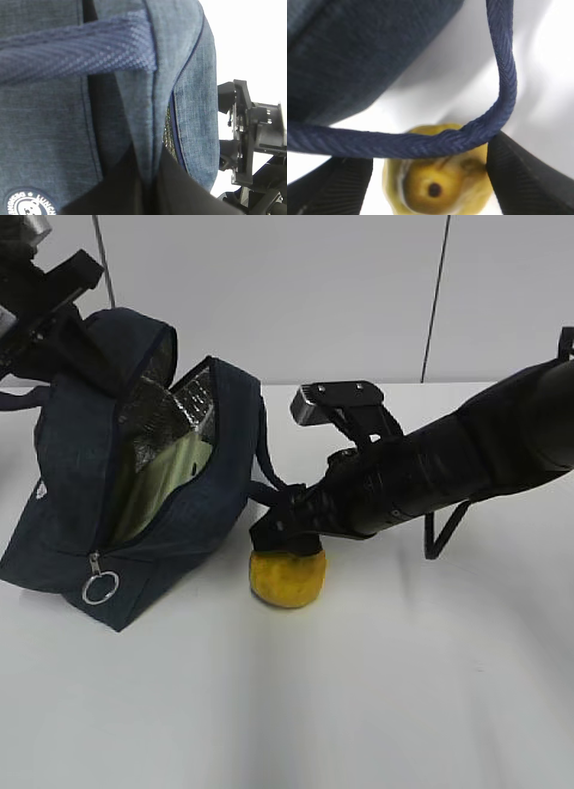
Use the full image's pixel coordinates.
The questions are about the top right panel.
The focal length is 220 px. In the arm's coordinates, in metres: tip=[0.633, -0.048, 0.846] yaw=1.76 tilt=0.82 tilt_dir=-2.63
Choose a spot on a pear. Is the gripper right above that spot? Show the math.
Pear: at (437, 179)
Where the gripper would land: (453, 155)
Offset right in the picture ~ 0.008 m (measured parallel to the ground, though from here the point appears left of the landing spot)
Offset up in the picture ~ -0.018 m
Picture right, in the arm's axes = (cos(yaw), sin(yaw)) = (cos(1.76), sin(1.76)) = (-0.188, 0.982)
Picture up, in the arm's axes = (-sin(yaw), cos(yaw)) = (-0.982, -0.188)
Move = offset right * picture right + offset up * picture up = 0.008 * (-0.188, 0.982) + (-0.018) * (-0.982, -0.188) = (0.016, 0.011) m
New position = tip + move = (0.633, -0.048) + (0.016, 0.011) = (0.649, -0.037) m
Distance to move = sqrt(0.016**2 + 0.011**2) = 0.019 m
Lined up (within 0.02 m)? 0.019 < 0.02, so yes
